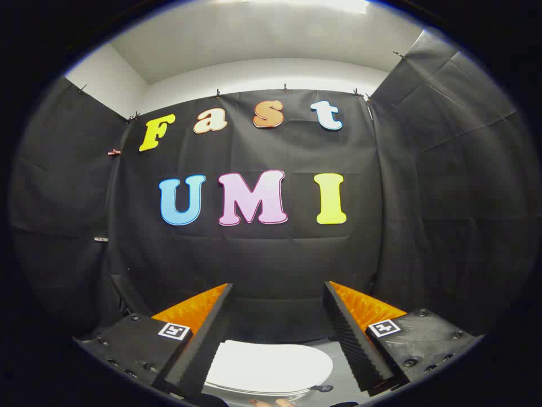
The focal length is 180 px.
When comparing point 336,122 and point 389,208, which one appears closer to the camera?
point 389,208

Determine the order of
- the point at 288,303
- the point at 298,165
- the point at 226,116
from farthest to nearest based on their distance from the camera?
the point at 226,116, the point at 298,165, the point at 288,303

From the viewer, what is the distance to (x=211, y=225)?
3.114 feet

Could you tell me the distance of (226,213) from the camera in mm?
963

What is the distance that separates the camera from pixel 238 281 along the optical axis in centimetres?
88.0

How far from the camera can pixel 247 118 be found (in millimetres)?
1158

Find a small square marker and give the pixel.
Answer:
[174, 330]

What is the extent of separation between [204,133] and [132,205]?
0.734 metres

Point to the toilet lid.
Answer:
(269, 367)

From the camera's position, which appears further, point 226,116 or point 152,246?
point 226,116

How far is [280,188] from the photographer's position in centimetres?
100.4

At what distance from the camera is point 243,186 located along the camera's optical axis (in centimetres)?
100.6

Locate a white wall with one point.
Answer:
(263, 73)

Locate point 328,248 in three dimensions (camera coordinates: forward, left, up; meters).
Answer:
(0.916, -0.304, -0.271)

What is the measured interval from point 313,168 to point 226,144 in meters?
0.561

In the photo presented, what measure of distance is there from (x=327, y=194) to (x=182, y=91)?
5.502 feet

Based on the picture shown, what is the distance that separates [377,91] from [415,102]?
17.85 inches

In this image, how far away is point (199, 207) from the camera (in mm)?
974

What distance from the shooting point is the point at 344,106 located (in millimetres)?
1185

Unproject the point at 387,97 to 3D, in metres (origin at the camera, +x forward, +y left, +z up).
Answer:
(0.925, -0.817, 0.897)
